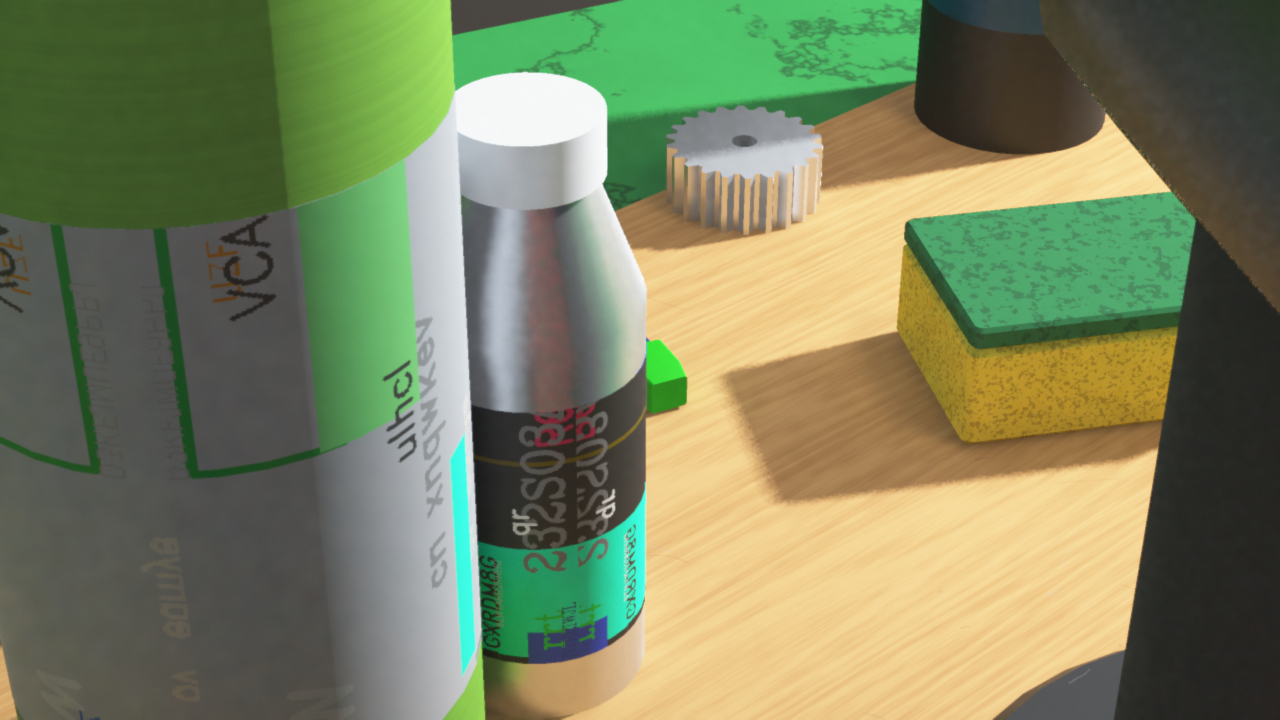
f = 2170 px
(1) Find the depth of the gear seen at (x=743, y=169). A rough figure will do.
Solution: 62 centimetres.
(2) Find the depth of the bottle seen at (x=552, y=397). A rough figure will do.
Solution: 41 centimetres.
(3) Find the depth of the sponge seen at (x=1047, y=312). A rough figure will do.
Solution: 52 centimetres.
(4) Find the depth of the spot at pixel (x=583, y=325). A rough figure will do.
Solution: 41 centimetres.
(5) Find the depth of the spot at pixel (x=1061, y=333). A rough figure will do.
Solution: 52 centimetres.
(6) Find the depth of the spot at pixel (x=1068, y=677). A rough figure will do.
Solution: 41 centimetres.
(7) What's the camera's distance to the spot at pixel (x=765, y=673)? A rough figure will do.
Solution: 47 centimetres.
